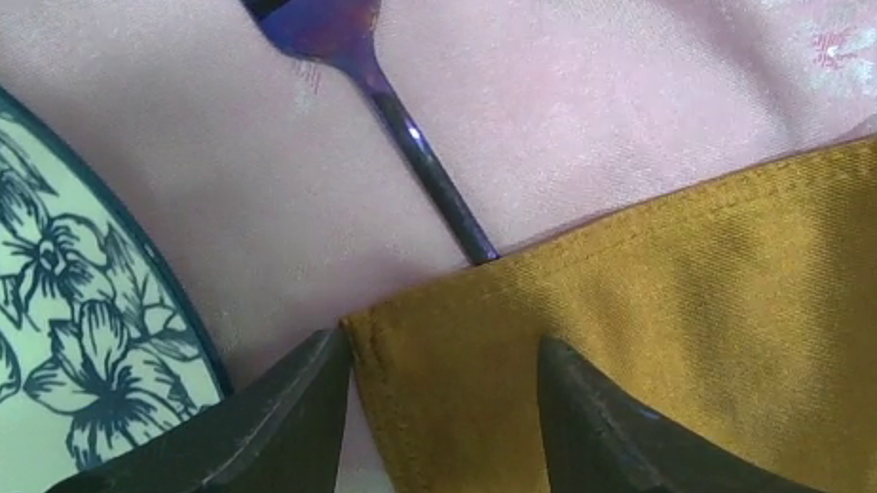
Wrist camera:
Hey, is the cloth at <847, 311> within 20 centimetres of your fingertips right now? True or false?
true
